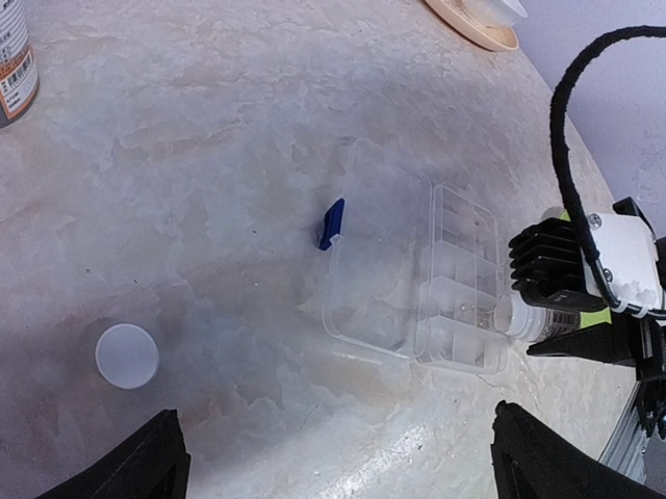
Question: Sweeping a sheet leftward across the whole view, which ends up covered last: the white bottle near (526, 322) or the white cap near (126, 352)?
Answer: The white cap

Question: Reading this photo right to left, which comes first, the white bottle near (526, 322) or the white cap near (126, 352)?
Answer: The white bottle

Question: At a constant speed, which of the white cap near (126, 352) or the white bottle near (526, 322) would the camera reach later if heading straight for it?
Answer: The white bottle

